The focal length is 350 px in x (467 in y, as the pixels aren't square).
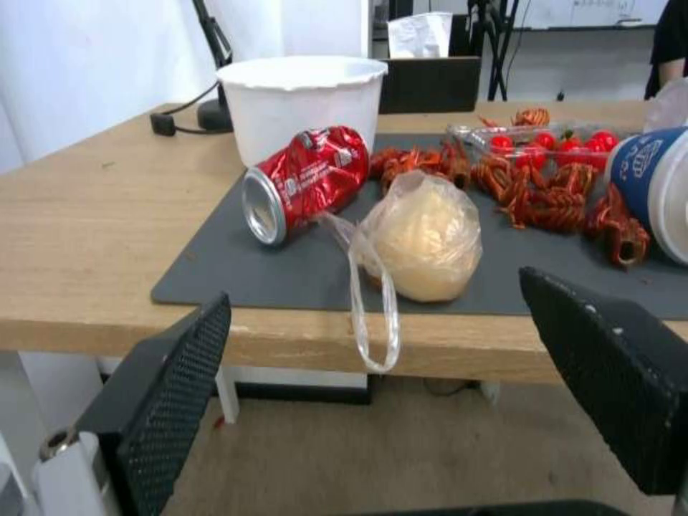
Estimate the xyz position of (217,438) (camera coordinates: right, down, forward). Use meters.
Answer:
(-0.401, 0.425, 1.090)

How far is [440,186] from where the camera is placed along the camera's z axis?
0.776 ft

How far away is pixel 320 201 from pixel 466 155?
21.5cm

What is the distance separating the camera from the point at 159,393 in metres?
0.08

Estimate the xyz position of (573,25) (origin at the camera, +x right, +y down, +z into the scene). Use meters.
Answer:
(1.541, -1.183, 2.281)

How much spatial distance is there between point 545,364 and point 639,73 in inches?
128.81

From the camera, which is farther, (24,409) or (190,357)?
(24,409)

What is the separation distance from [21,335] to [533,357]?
0.37 metres

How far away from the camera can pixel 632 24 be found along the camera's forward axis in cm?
224.9

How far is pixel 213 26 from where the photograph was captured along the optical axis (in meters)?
0.65

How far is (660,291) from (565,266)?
0.199 feet

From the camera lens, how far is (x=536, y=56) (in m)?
2.55

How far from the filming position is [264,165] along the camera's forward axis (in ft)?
0.95

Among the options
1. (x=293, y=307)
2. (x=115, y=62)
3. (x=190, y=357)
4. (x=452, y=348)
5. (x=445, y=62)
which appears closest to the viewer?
(x=190, y=357)

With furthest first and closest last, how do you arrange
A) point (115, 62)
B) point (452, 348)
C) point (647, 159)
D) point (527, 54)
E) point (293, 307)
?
1. point (527, 54)
2. point (115, 62)
3. point (647, 159)
4. point (293, 307)
5. point (452, 348)

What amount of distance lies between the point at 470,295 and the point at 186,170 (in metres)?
0.41

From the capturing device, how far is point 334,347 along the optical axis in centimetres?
22.9

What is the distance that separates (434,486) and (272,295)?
0.91 metres

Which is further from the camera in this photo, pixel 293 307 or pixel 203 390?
pixel 293 307

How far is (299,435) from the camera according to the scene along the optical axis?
3.598 ft

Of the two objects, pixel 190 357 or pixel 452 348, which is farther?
pixel 452 348

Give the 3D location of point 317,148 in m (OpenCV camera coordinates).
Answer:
(-0.026, -0.082, 0.338)

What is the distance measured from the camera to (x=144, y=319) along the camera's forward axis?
0.25m
